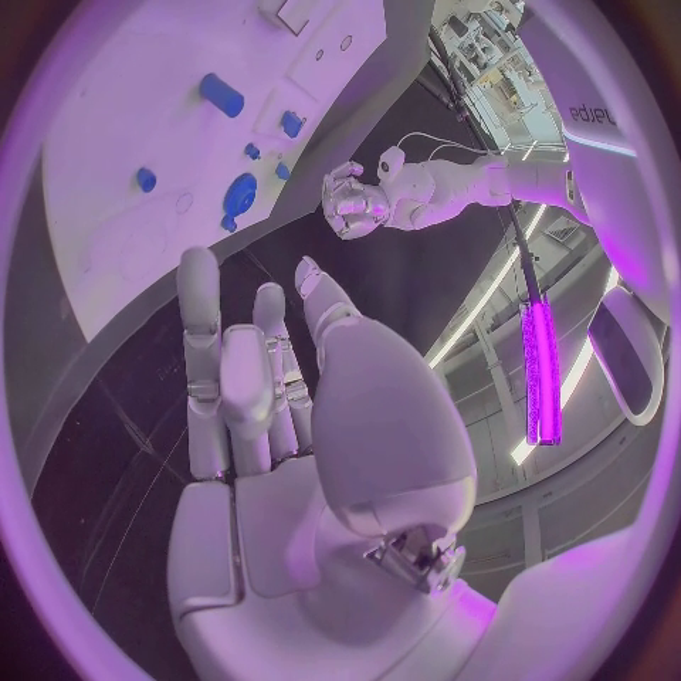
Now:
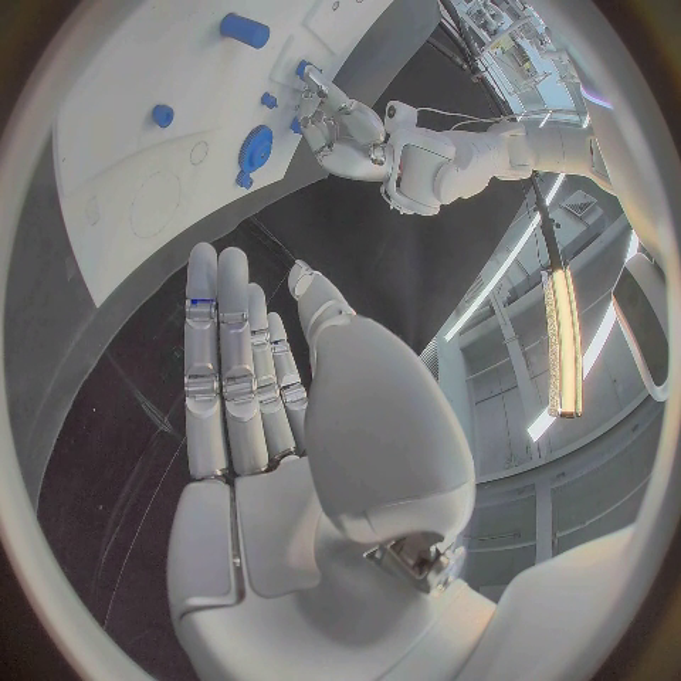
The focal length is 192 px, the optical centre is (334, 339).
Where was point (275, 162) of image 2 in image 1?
[260, 205]
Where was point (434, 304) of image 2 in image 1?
[417, 334]
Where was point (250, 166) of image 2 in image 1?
[234, 211]
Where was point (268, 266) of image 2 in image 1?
[251, 293]
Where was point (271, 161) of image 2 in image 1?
[256, 204]
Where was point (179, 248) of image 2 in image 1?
[164, 288]
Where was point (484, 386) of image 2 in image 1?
[469, 411]
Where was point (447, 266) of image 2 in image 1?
[430, 297]
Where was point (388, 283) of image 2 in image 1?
[371, 314]
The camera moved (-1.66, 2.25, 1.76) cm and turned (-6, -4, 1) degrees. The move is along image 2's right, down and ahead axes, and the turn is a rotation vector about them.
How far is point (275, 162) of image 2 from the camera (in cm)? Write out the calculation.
Same point in image 1: (260, 205)
Lens distortion: too large to triangulate
Estimated depth: about 29.9 cm
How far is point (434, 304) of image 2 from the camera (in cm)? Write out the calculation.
Same point in image 1: (417, 334)
Lens distortion: too large to triangulate
Estimated depth: about 122.4 cm
